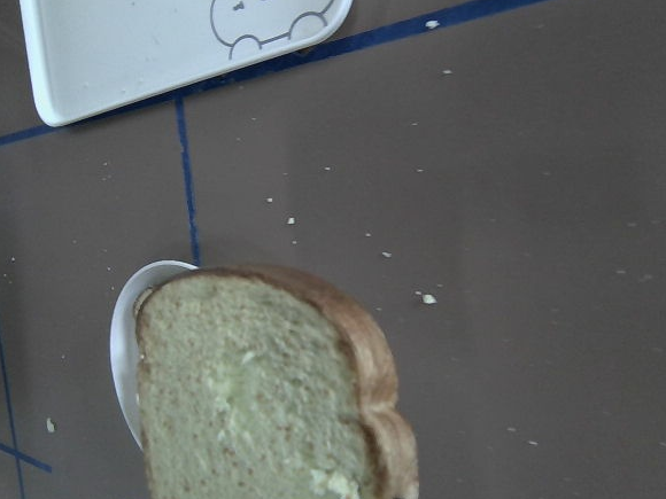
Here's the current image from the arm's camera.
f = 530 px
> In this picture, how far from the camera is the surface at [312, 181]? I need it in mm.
363 mm, roughly.
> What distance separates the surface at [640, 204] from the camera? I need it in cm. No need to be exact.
The depth is 25 cm.
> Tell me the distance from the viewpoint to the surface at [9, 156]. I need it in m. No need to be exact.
Around 0.60 m.
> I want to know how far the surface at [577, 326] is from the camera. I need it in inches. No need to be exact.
It's roughly 11 in from the lens.
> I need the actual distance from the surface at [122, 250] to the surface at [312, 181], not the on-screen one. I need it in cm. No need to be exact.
24 cm
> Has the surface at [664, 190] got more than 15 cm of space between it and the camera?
Yes
